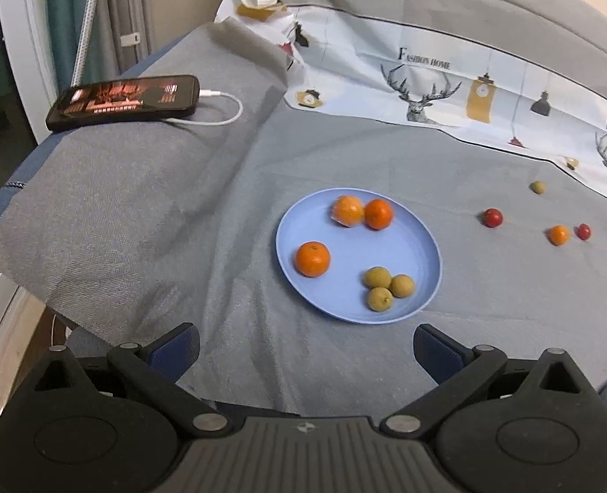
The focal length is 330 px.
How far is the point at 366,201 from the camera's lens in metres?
0.432

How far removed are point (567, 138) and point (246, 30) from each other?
77.8cm

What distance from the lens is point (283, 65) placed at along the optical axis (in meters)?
0.459

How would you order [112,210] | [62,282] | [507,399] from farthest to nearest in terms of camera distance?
[112,210], [62,282], [507,399]

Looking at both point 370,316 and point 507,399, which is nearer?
point 507,399

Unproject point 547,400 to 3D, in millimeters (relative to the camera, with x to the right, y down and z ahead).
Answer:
(58, 37, 56)

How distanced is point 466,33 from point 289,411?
0.754 meters

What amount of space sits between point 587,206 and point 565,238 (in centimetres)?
20.5

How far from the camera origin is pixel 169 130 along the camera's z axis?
275mm

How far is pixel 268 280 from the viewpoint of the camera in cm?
34.9

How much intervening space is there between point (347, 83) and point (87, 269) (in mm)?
640

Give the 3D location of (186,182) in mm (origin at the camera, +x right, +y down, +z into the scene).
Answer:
(-108, -59, 287)

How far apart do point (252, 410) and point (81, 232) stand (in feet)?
0.701

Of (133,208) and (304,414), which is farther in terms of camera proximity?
(304,414)

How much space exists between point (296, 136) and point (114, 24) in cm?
60.4

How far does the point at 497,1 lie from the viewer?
46.5 centimetres

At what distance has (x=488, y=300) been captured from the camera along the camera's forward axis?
36.7 cm

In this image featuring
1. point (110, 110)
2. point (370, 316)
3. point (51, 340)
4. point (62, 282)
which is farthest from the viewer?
point (51, 340)

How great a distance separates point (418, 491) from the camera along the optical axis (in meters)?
0.040

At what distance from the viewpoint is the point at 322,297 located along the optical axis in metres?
0.346

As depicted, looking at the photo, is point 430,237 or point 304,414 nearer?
point 304,414

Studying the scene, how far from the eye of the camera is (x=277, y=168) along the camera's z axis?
0.478 metres

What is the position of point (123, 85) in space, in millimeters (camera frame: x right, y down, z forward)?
(-193, -172, 282)
